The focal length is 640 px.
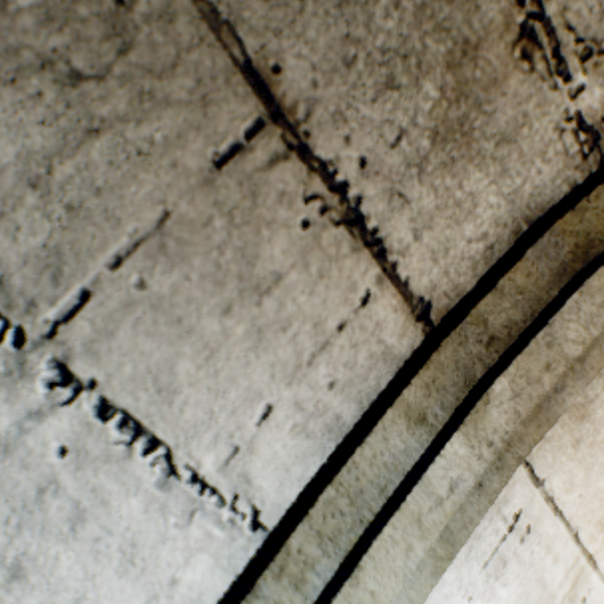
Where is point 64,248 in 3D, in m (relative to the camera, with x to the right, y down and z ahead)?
(-0.20, -0.04, 0.62)

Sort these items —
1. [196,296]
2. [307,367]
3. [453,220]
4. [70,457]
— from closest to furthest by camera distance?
[70,457] < [196,296] < [307,367] < [453,220]

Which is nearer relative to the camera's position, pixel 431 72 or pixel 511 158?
pixel 431 72

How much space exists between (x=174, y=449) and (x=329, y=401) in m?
0.19

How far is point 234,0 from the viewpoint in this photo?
2.23ft

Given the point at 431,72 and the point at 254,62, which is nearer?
the point at 254,62

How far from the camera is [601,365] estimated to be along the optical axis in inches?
36.8

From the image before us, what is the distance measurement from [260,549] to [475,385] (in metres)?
0.35

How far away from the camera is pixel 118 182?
0.64m

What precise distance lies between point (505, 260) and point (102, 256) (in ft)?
1.64

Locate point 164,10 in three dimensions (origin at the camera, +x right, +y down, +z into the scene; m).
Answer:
(-0.11, -0.25, 0.66)

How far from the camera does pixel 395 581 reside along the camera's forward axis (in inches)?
29.6

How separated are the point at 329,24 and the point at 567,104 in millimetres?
330

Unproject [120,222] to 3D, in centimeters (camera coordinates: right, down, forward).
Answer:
(-16, -6, 64)

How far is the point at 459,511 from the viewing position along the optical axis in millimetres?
838

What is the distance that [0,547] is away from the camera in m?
0.59

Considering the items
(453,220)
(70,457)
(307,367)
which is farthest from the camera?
(453,220)

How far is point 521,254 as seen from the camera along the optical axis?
838 mm

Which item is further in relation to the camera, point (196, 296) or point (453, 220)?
point (453, 220)

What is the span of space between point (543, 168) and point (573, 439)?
0.44 metres

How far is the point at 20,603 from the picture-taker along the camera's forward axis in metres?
0.59

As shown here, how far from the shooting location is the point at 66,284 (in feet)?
2.04

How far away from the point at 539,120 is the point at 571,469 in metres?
0.56
